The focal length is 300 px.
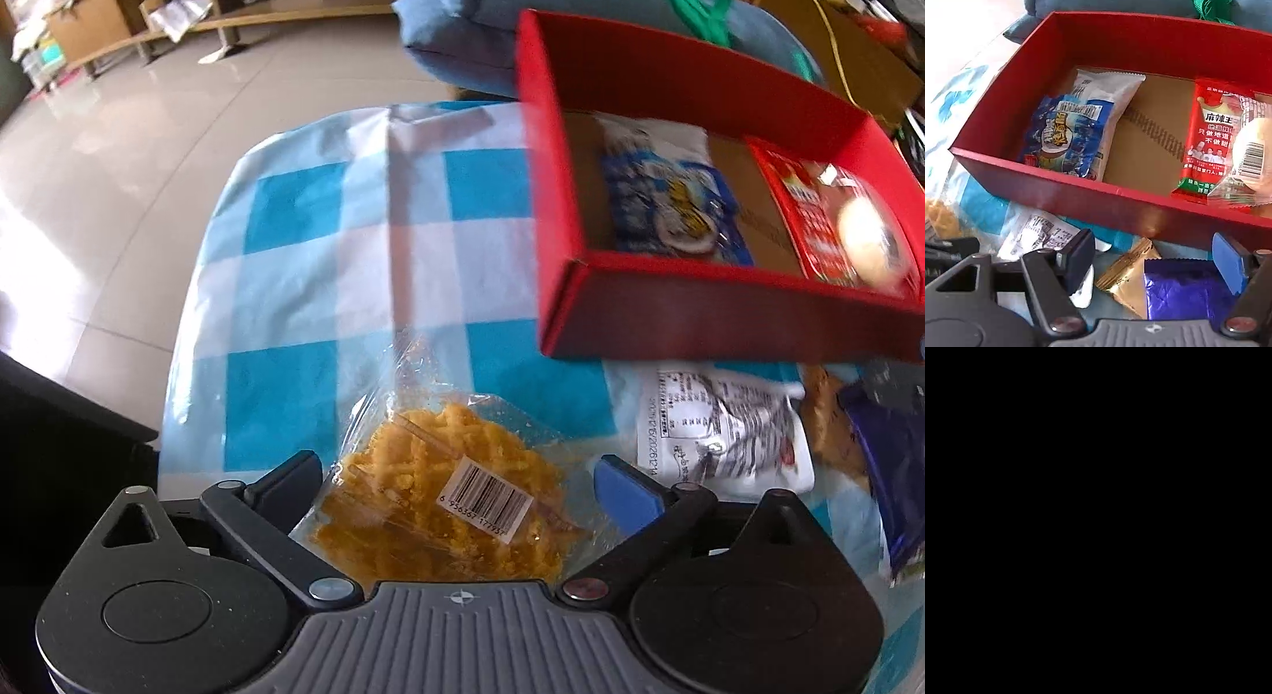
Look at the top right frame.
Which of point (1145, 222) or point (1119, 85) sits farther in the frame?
point (1119, 85)

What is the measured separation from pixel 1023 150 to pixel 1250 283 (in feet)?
0.681

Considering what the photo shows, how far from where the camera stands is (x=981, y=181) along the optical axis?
22.9cm

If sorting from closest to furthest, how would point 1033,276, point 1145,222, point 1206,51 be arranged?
point 1033,276, point 1145,222, point 1206,51

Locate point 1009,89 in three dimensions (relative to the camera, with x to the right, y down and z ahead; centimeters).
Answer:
(-8.0, -7.2, 24.7)

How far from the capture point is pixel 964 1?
3.724 ft

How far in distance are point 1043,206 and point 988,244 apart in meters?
0.060

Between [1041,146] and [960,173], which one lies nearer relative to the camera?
[1041,146]

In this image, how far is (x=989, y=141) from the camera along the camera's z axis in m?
0.235

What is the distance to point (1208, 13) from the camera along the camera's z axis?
266mm

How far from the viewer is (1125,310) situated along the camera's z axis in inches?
7.38

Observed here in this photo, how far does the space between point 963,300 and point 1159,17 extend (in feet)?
0.848

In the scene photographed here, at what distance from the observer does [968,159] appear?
19.5 centimetres

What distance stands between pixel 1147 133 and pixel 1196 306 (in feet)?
0.489

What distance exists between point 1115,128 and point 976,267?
187 mm

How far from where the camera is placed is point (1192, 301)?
161 millimetres

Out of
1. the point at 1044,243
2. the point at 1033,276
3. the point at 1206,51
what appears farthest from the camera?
the point at 1206,51

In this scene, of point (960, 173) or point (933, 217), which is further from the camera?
point (960, 173)

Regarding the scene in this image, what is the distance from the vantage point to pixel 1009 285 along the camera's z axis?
0.291ft

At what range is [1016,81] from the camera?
0.828 feet

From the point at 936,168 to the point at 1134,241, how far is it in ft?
0.723

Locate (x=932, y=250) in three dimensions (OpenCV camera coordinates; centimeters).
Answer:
(-10.7, 4.8, 16.3)

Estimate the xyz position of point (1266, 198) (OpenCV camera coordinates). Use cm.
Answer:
(11.0, 1.7, 17.3)
